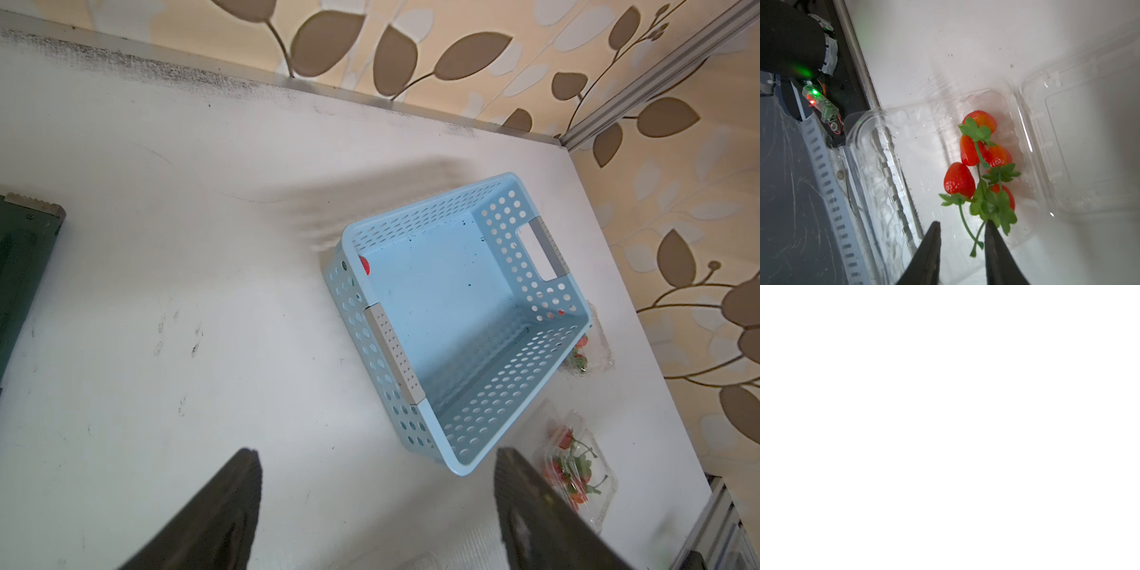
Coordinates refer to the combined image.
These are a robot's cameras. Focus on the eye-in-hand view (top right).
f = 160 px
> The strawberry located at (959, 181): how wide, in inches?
0.9
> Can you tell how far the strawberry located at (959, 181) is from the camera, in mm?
111
